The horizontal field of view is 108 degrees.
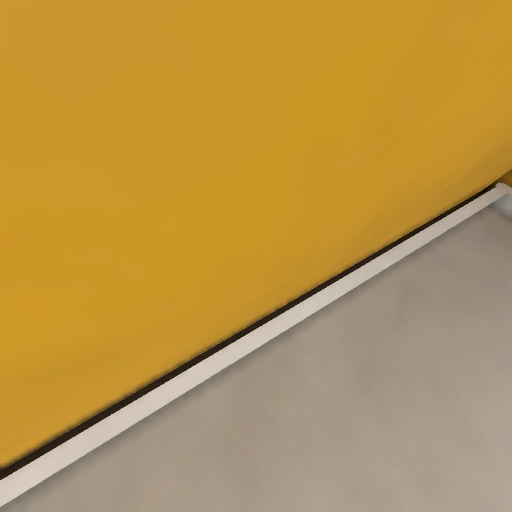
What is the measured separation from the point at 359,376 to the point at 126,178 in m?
0.797

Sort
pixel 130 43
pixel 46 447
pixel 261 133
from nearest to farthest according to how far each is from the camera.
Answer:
pixel 130 43
pixel 261 133
pixel 46 447

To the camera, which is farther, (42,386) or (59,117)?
(42,386)

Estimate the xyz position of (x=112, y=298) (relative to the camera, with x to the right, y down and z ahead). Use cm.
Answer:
(-12.2, 3.6, 15.6)

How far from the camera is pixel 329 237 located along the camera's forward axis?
32.0cm

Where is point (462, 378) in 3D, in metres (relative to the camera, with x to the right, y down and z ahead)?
(0.683, 0.405, 0.608)

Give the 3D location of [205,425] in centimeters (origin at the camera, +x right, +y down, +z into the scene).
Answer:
(-15.4, 51.6, 55.9)

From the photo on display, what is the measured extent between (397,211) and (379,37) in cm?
41.3

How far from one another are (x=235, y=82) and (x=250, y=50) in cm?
1.2

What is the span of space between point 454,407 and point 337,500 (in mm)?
448

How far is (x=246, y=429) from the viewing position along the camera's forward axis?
1.817 feet

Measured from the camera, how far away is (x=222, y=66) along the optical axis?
7.4cm

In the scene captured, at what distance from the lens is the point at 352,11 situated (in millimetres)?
81

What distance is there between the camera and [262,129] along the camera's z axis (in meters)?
0.103

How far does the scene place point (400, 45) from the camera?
0.342 feet

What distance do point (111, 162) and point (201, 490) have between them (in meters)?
0.797

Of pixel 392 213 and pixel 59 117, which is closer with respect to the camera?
pixel 59 117

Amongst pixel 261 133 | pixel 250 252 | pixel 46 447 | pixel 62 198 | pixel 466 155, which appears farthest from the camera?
pixel 46 447

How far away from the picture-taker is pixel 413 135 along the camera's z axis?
0.189 m

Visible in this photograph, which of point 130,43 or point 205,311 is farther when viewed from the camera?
point 205,311

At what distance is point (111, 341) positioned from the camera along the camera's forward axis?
220 millimetres

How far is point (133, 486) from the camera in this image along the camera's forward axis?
0.501 m

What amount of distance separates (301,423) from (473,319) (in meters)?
0.746
